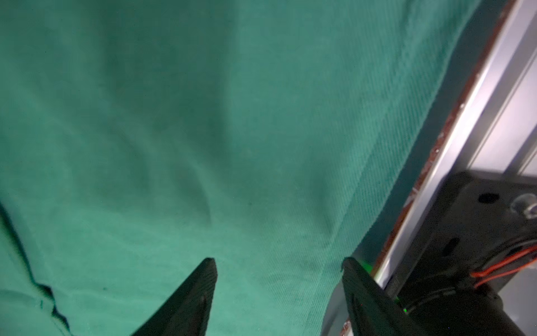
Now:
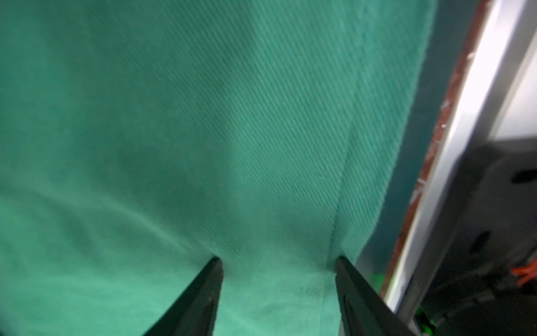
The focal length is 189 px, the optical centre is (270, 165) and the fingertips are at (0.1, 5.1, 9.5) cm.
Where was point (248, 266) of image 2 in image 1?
[270, 234]
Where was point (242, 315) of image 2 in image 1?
[252, 278]
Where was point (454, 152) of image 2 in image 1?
[441, 172]
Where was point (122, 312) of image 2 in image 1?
[143, 260]
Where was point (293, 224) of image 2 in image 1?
[315, 203]
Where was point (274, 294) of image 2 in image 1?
[282, 265]
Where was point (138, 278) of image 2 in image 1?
[174, 228]
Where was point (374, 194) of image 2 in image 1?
[383, 188]
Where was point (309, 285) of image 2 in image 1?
[313, 260]
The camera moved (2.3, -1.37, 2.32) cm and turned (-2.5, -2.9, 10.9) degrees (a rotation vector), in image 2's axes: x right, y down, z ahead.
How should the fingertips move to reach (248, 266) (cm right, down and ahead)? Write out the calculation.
In image 1: (270, 234)
Lens distortion: small
Corrected for the turn = (270, 234) rotated by (2.5, 2.9, -10.9) degrees = (292, 223)
Disparity in x = 292 - 248 = 44 px
Pixels from centre = 292 - 270 = 22 px
Depth = (focal length · move right - pixels from centre · move ahead) / disparity = (189 · 2.3 - 22 · 2.32) / 44 = (434.7 - 51.04) / 44 = 383.66 / 44 = 8.7 cm
Right of the camera ≈ -1.0 cm
Down from the camera ≈ 4.4 cm
Offset = (right, down, depth) - fingertips = (-1.0, 4.4, 8.7) - (0.1, 5.1, 9.5) = (-1.1, -0.7, -0.8) cm
Between the fingers? yes
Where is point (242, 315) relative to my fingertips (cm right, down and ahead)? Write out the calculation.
In image 1: (252, 278)
Lens distortion: small
Corrected for the turn = (252, 278) rotated by (2.5, 2.9, -10.9) degrees = (282, 267)
Disparity in y = 267 - 315 = -48 px
Pixels from centre = 267 - 165 = 102 px
Depth = (focal length · move down - pixels from centre · move ahead) / disparity = (189 · (-1.37) - 102 · 2.32) / (-48) = (-258.93 - 236.64) / (-48) = -495.57 / (-48) = 10.3 cm
Right of the camera ≈ -1.5 cm
Down from the camera ≈ 7.7 cm
Offset = (right, down, depth) - fingertips = (-1.5, 7.7, 10.3) - (0.1, 5.1, 9.5) = (-1.6, 2.6, 0.8) cm
Between the fingers? no
